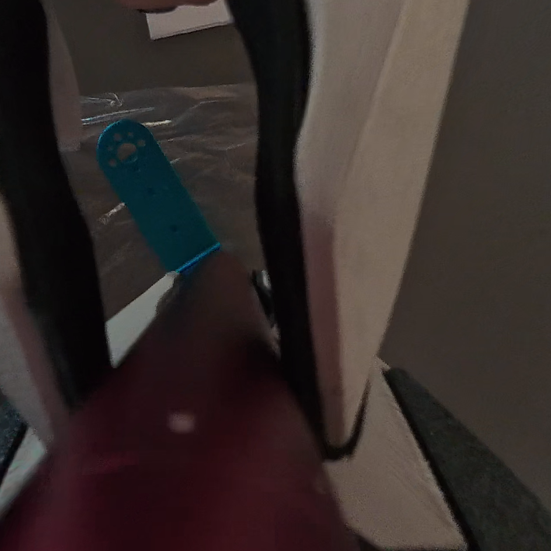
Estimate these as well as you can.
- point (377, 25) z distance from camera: 0.04 metres
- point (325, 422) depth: 0.05 metres
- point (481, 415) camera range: 0.27 metres
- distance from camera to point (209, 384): 0.06 metres
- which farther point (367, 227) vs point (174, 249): Point (174, 249)
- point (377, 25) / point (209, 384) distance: 0.04 metres
